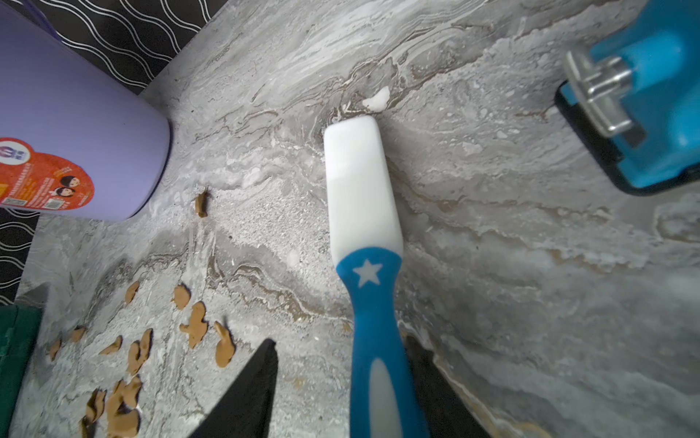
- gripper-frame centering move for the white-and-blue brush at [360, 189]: right: 0.6 centimetres / up: 4.0 centimetres
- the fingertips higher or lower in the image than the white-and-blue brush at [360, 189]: lower
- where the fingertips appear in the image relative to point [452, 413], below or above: above
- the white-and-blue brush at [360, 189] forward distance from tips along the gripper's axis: 6.1 centimetres
